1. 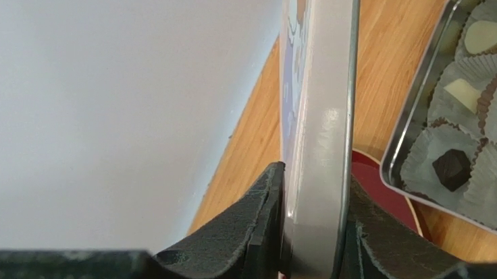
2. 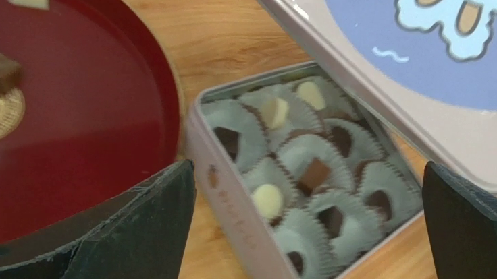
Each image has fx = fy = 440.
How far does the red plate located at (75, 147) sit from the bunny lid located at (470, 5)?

293 millimetres

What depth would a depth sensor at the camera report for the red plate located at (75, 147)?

354 millimetres

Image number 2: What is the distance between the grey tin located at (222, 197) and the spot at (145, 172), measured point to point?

65 millimetres

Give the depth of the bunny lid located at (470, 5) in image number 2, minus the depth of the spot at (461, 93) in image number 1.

-134 millimetres

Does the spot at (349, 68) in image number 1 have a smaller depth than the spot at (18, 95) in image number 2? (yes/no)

Yes

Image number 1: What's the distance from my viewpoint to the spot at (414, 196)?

314 millimetres

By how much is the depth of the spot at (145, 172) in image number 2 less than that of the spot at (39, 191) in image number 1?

320 millimetres

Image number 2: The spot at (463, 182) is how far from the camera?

119 millimetres

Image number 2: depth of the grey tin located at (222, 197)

358 millimetres

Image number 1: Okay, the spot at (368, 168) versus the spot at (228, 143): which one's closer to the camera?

The spot at (368, 168)

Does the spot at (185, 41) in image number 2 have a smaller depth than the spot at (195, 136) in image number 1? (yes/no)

Yes

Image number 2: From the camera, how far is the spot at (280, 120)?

410 millimetres

